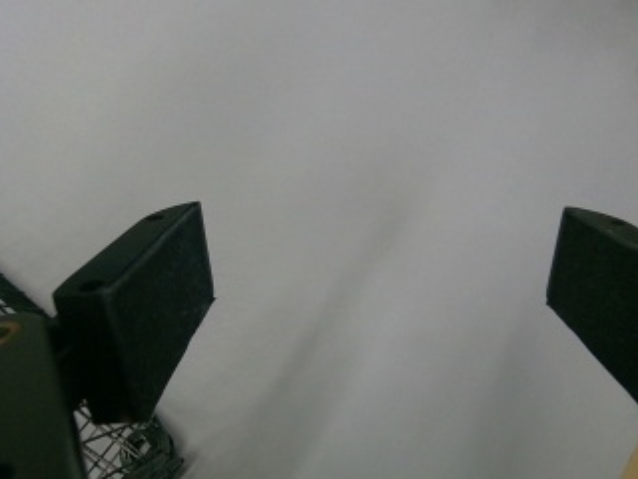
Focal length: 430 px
the point at (114, 458) ↔ the point at (417, 300) distance (inches):
5.3
range to the point at (471, 218) (inches):
7.2
camera-to-point at (417, 300) distance (inches):
7.0
camera depth of the point at (417, 54) (inches):
8.1
the point at (254, 52) → the point at (471, 218) length (inches):
5.1
the point at (114, 458) depth (inches):
6.8
deeper of the point at (417, 224) and the point at (254, 52):
point at (254, 52)
sensor-to-point at (591, 192) distance (inches):
7.2
